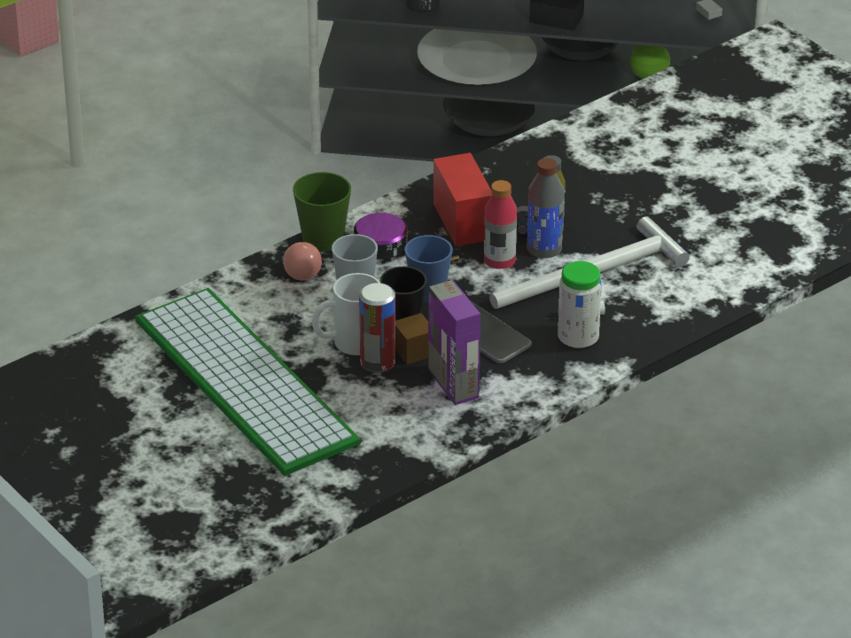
viewer distance to the box at [454, 342]: 4.4 m
viewer distance to the bottle at [545, 211]: 4.7 m
viewer distance to the keyboard at [247, 381]: 4.5 m
viewer distance to the cup at [406, 290]: 4.6 m
viewer distance to the spot at [206, 135]: 6.2 m
viewer distance to the spot at [622, 331]: 4.6 m
the spot at [760, 20] depth: 5.8 m
range to the spot at [589, 416]: 5.5 m
